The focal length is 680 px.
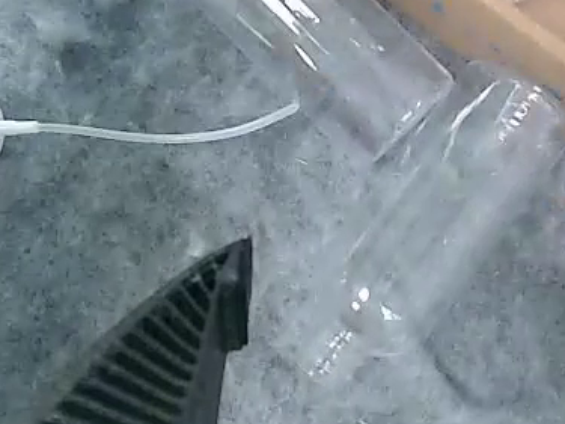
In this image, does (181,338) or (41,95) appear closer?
(181,338)

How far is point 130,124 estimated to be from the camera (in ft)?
0.815

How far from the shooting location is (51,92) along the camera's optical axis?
0.255 metres

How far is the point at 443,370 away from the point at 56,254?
14.0cm

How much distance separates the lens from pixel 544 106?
0.230 metres

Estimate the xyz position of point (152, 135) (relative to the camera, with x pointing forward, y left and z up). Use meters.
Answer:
(0.244, 0.046, 0.027)

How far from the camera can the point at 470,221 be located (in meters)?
0.233

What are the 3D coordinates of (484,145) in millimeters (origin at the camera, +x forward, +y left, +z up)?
(233, -71, 23)

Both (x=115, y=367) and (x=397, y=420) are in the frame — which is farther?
(x=397, y=420)

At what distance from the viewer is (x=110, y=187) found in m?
0.247

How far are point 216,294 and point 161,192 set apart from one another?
0.131 metres

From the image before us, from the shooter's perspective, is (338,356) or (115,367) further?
(338,356)

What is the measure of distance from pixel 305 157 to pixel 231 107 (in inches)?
1.27

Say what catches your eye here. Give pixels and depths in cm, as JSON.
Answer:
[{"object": "tube", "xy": [306, 21], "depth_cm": 23.9}]

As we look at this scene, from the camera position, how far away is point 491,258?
0.232 m

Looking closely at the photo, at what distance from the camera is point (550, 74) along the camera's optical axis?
8.25 inches

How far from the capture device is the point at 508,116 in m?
0.232

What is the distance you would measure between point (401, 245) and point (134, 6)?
13.2 cm
